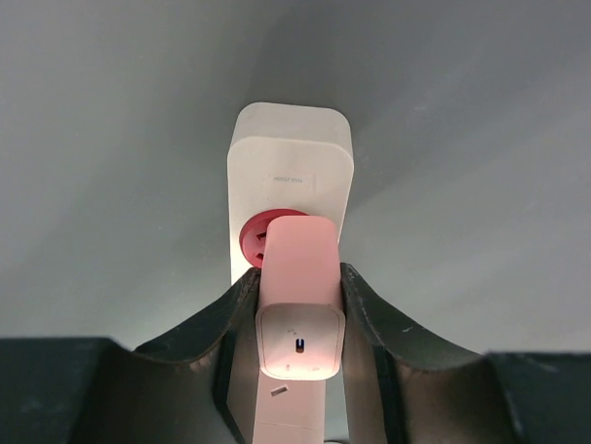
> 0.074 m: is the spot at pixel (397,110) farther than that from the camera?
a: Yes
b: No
a
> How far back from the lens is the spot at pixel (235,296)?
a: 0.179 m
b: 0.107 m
b
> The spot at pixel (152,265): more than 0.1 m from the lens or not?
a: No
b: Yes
b
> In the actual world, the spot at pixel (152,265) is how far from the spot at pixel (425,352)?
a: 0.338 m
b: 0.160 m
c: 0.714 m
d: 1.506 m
b
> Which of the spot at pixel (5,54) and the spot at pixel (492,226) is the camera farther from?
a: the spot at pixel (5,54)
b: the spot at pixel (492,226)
b
